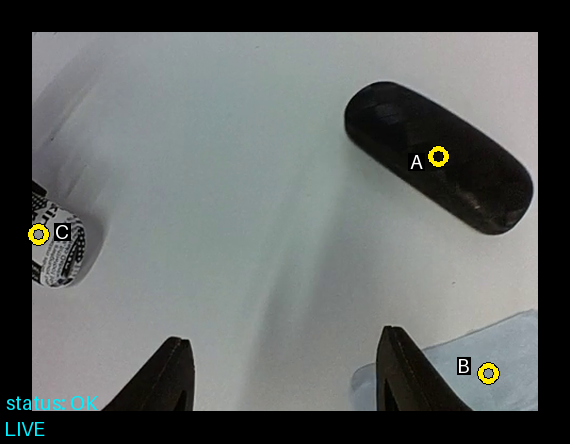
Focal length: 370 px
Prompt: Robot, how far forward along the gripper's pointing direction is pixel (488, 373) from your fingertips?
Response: 4.3 cm

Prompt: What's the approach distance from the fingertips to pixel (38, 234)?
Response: 12.4 cm

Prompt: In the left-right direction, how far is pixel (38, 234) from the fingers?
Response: left by 17.4 cm

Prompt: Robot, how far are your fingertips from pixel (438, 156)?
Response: 19.5 cm

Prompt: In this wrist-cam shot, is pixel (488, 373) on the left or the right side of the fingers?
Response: right

